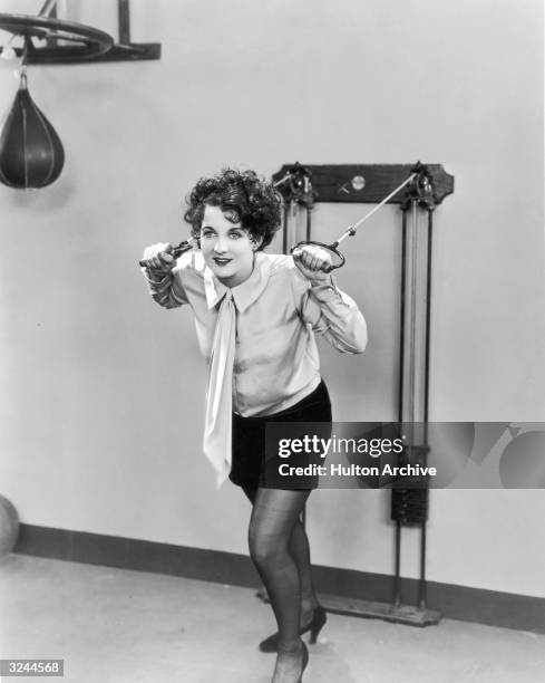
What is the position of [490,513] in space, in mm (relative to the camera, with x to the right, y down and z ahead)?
(798, 629, 3566)

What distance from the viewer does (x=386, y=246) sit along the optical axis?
3609 millimetres

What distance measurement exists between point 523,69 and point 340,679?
7.01 ft

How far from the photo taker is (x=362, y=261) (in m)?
3.65

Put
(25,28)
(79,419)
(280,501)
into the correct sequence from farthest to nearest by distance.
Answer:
(79,419) → (25,28) → (280,501)

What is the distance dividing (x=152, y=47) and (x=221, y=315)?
1.45 meters

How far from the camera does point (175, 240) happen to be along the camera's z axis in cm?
395

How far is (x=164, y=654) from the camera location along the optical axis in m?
3.41

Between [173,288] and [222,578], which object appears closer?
[173,288]

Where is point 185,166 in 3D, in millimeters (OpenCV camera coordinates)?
(-346, -695, 3891)

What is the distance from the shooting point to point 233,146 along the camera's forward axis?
3803mm

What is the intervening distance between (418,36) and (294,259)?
3.92ft

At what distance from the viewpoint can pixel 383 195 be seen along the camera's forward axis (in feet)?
11.7

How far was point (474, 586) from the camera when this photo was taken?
362cm

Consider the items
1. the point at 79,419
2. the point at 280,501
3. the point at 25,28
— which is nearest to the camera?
the point at 280,501

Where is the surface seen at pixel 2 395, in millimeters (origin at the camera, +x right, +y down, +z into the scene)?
(-1196, 240, 4332)

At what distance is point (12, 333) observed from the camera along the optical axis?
4.28 meters

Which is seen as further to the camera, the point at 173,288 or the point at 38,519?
the point at 38,519

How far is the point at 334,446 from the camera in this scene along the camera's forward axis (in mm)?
3598

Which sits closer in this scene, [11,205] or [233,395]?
[233,395]

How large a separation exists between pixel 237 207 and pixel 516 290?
1.13 m

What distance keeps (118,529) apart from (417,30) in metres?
2.36

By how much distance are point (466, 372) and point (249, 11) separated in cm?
158
